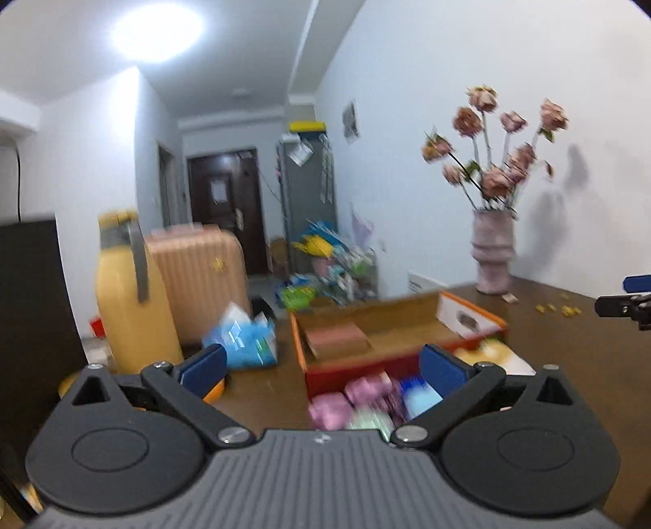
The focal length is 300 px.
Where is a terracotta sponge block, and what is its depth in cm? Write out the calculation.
Position in the image: (340, 340)
Endpoints: (309, 346), (366, 337)
Size in pixels = √((366 - 309)² + (346 - 337)²) = 58 px
True size ≈ 10.7 cm
Depth = focal length · true size / size in pixels = 300 · 10.7 / 58 = 55.3 cm
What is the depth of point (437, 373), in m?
0.122
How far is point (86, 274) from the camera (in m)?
2.335
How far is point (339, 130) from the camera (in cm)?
273.1
